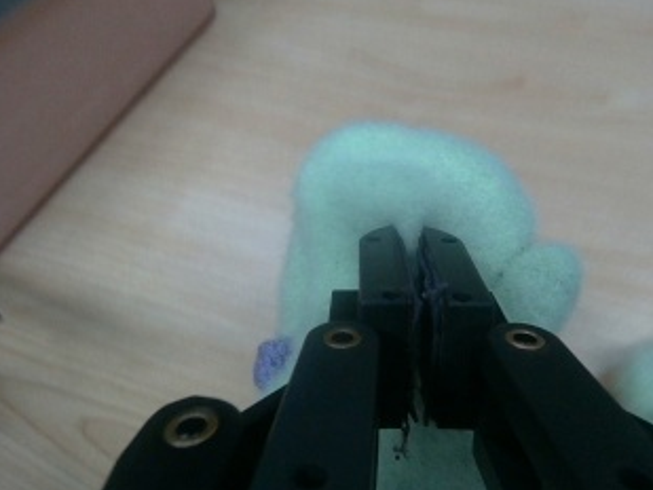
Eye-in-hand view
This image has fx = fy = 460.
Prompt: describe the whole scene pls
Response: The view looks past a black gripper, its jaws nearly closed, at a pale mint-green plush-looking item with a small purple patch beside it. Everything sits on a light wood-grain surface, with part of a brownish-pink object in the top left corner. Another bit of pale green shows at the right edge.

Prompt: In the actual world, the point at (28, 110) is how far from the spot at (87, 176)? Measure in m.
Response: 0.040 metres.

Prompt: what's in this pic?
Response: A black two-jaw gripper is over a soft, pale green fuzzy object on a light wood-grain surface.

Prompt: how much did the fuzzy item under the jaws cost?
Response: Can't tell its price from a photo.

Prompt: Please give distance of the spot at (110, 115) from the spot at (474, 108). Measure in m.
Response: 0.192 metres.

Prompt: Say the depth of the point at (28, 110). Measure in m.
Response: 0.212 metres.

